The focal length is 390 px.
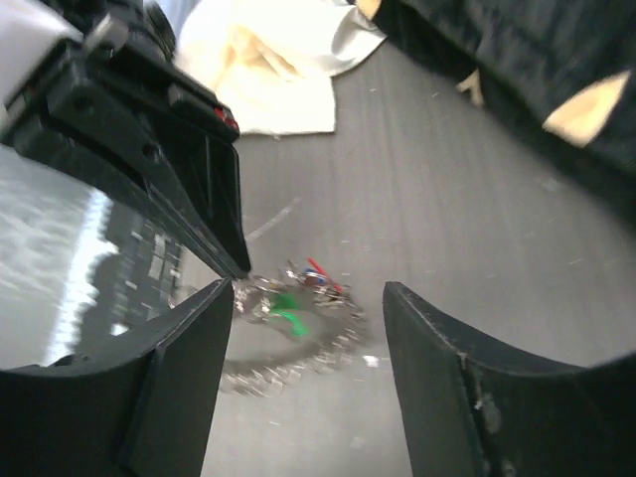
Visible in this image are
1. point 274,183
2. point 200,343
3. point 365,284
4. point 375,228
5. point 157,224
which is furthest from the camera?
point 274,183

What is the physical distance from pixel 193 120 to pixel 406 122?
295 millimetres

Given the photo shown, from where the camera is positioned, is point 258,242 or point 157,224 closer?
point 157,224

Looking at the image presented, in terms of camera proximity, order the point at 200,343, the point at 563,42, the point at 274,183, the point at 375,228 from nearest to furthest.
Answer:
the point at 200,343, the point at 563,42, the point at 375,228, the point at 274,183

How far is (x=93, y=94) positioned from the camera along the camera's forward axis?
0.159 metres

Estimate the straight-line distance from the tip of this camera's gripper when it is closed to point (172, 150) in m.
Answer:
0.110

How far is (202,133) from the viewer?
215 mm

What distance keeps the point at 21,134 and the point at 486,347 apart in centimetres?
19.7

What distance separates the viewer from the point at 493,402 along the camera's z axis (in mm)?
65

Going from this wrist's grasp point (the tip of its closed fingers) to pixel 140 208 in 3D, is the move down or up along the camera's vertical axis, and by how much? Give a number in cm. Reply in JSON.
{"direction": "up", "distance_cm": 3.5}

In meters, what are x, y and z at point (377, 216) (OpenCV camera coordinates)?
(0.065, -0.027, 0.394)

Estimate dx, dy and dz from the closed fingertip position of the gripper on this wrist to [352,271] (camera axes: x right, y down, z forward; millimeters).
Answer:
(40, 10, 224)

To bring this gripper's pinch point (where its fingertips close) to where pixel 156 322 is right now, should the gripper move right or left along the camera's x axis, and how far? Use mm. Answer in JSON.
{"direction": "left", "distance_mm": 38}

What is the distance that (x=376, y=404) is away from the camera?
1.045 feet

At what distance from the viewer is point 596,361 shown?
30.2cm

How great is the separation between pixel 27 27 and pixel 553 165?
0.409 metres

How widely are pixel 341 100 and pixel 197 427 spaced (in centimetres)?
43.2

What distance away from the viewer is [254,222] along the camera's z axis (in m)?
0.419

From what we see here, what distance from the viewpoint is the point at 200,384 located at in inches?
4.51

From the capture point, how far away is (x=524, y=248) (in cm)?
35.1

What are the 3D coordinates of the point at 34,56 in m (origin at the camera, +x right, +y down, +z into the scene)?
(-0.111, -0.075, 0.154)

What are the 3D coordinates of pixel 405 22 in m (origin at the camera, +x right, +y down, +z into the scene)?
(0.103, -0.243, 0.427)

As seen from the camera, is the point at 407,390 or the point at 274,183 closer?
the point at 407,390

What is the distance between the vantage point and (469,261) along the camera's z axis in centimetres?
35.6

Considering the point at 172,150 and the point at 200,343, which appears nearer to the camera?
the point at 200,343

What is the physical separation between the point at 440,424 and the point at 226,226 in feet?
0.511

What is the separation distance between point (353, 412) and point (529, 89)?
0.296 meters
